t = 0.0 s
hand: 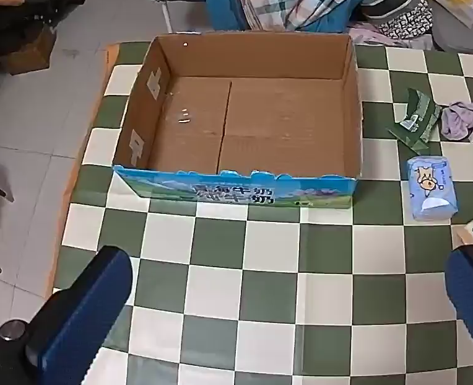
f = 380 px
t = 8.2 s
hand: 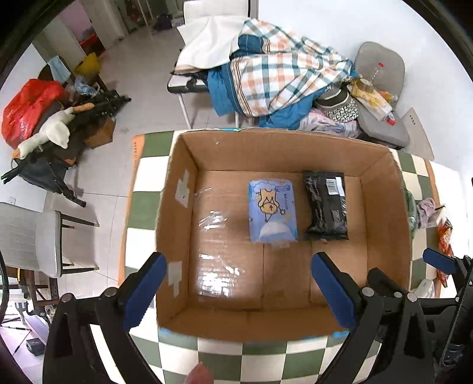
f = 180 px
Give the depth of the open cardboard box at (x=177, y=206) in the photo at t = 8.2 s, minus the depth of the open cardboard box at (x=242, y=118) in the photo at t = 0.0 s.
-0.399 m
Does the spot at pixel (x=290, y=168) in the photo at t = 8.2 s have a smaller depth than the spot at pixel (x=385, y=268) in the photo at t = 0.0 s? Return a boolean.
true
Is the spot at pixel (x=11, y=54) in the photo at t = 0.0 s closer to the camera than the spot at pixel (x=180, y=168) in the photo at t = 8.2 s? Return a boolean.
false
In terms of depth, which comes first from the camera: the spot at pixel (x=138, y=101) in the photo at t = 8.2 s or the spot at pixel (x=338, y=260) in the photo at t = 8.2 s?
the spot at pixel (x=338, y=260) in the photo at t = 8.2 s
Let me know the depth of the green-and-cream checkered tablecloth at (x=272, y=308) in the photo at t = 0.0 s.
0.528 m
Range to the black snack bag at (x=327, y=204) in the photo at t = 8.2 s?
0.269 m
